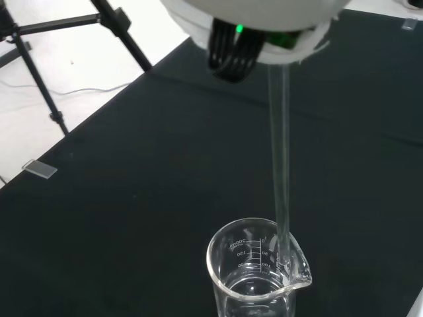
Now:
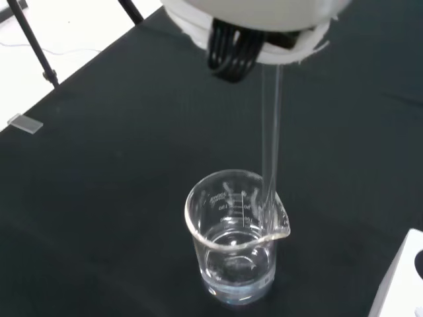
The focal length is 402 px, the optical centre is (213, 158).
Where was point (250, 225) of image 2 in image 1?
[268, 271]
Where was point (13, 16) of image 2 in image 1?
[20, 57]
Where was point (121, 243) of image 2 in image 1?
[138, 290]
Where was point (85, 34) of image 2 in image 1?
[89, 74]
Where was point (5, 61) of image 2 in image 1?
[10, 101]
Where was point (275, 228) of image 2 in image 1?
[297, 276]
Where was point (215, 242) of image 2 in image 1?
[234, 288]
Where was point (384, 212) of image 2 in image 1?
[399, 255]
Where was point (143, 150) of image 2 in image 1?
[156, 194]
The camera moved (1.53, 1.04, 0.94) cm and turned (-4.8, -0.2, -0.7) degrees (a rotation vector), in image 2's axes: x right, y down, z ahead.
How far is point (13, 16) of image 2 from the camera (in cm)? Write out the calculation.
In image 1: (20, 57)
Lens distortion: small
With the camera's turn undone = (20, 57) rotated by (4.8, 0.2, 0.7) degrees = (18, 18)
Disparity in x = 18 - 13 = 5 px, too small to triangulate
Estimated depth ≈ 208.0 cm
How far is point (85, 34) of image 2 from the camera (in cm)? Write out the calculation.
In image 1: (89, 74)
Lens distortion: small
With the camera's turn undone = (89, 74) rotated by (4.8, 0.2, 0.7) degrees = (89, 37)
Disparity in x = 89 - 85 = 4 px, too small to triangulate
Estimated depth ≈ 194.9 cm
